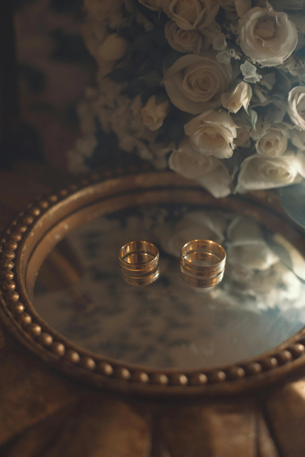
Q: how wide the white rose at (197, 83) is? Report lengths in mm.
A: 48 millimetres
